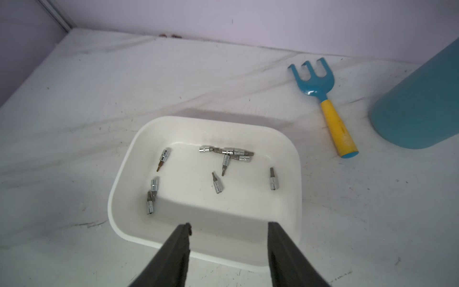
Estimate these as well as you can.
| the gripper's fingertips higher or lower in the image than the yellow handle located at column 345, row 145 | Lower |
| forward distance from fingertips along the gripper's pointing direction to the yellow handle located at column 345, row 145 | 6.6 in |
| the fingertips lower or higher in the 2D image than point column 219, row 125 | Lower |
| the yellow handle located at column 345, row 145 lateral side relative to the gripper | Right |
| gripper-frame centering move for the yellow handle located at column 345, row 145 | 7.4 in to the right, 1.3 in down |
